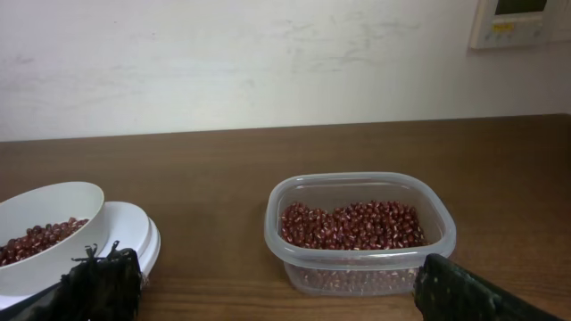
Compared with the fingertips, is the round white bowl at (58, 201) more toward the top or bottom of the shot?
top
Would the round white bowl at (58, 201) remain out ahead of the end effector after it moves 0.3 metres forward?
no
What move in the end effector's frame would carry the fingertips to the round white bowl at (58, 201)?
0.250 metres left, 0.103 metres down and 0.196 metres forward
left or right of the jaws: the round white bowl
left
